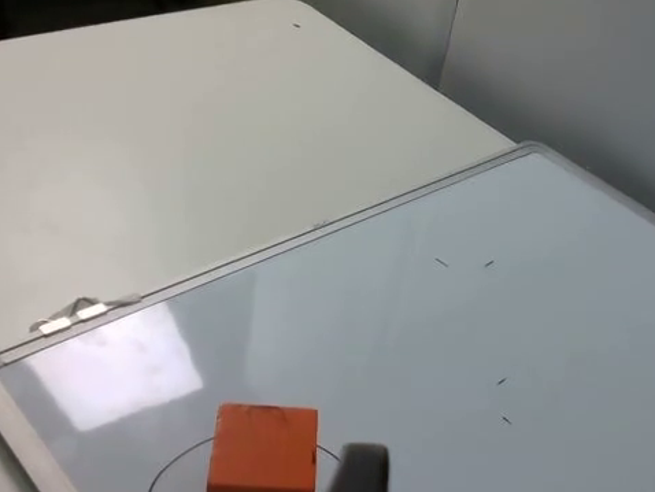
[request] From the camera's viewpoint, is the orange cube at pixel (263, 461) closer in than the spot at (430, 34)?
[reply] Yes.
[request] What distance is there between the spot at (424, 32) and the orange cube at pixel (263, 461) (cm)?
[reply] 72.7
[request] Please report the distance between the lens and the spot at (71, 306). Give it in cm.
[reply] 60.7
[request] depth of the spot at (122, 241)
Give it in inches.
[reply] 26.5
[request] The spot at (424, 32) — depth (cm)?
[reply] 101.2
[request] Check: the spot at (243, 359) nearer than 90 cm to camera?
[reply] Yes.
